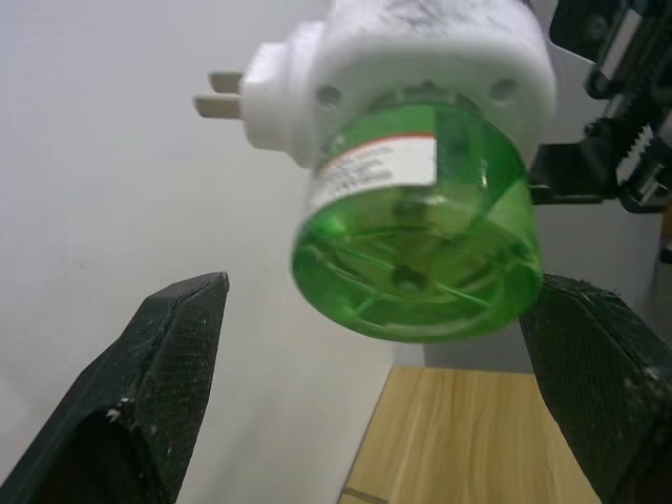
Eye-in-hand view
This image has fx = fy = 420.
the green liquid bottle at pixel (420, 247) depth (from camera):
6.9 cm
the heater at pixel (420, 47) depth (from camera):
7.0 cm
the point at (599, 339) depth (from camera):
6.9 cm
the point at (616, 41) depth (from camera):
11.4 cm
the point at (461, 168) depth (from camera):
6.6 cm
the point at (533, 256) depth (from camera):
6.8 cm
